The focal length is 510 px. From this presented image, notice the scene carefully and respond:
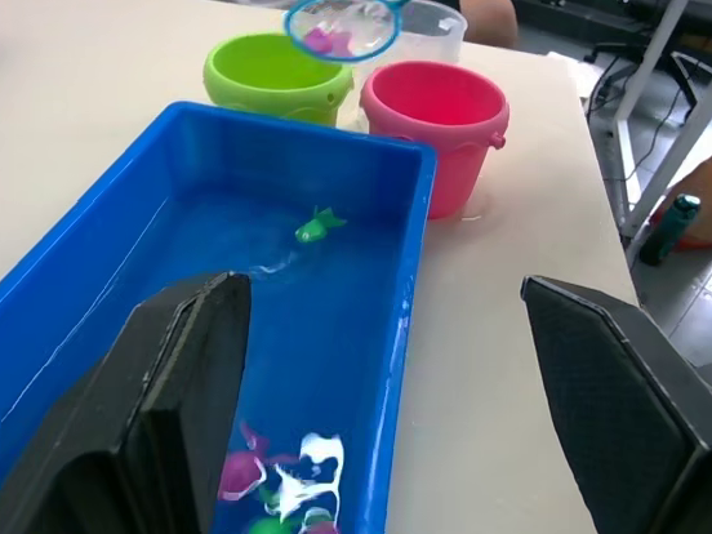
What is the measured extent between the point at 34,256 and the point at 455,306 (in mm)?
244

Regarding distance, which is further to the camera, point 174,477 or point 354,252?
point 354,252

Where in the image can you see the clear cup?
[427,30]

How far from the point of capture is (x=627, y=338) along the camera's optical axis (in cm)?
6.7

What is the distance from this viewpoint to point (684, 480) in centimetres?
5.6

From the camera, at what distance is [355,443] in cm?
25.6

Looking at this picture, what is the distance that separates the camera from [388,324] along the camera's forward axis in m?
0.236

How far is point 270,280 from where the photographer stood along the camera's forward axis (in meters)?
0.334

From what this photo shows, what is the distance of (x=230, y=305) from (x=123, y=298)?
0.258m

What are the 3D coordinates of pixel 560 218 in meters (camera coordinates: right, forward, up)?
(0.174, 0.424, 0.041)

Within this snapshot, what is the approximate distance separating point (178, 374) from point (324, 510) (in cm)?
19.4

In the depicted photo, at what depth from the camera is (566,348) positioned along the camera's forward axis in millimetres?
81

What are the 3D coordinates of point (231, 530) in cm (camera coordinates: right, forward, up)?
(-5.4, 22.0, -11.4)

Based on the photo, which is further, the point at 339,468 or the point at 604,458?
the point at 339,468

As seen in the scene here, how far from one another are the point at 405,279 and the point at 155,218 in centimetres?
19.0

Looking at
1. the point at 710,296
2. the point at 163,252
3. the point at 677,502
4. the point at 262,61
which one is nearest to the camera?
the point at 677,502

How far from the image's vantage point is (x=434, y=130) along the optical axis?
1.104 feet

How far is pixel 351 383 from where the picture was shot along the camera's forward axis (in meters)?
0.280
